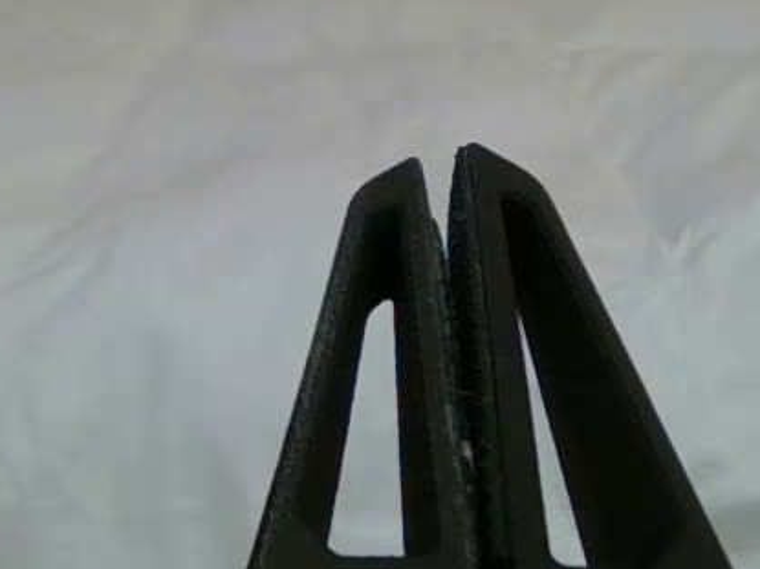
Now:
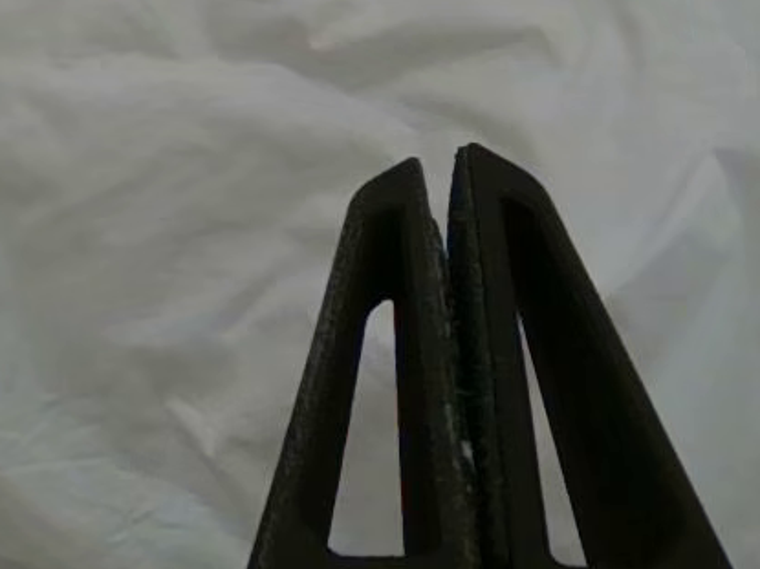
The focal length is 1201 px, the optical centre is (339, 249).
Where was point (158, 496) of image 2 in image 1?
out of view
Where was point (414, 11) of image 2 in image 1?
out of view
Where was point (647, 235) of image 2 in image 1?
out of view
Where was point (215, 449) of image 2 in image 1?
out of view
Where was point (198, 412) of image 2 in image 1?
out of view
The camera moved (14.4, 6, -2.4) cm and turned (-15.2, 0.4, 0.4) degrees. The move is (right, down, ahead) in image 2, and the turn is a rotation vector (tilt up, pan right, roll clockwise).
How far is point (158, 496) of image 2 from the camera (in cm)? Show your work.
Same point in image 1: out of view, so can't triangulate
Depth ≈ 55.0 cm
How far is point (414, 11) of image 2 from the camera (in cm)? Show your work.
Same point in image 1: out of view, so can't triangulate
Depth ≈ 50.7 cm
